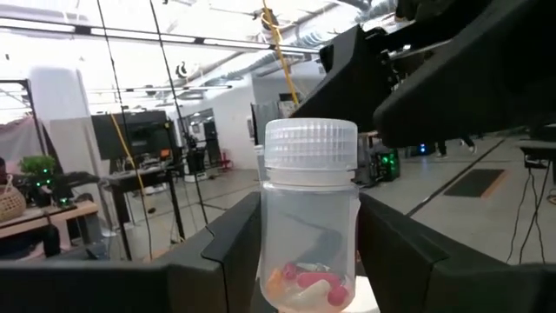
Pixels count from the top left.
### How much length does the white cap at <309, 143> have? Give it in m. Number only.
0.031

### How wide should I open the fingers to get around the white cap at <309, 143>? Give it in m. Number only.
0.016

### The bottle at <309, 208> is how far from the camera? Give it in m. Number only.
0.091

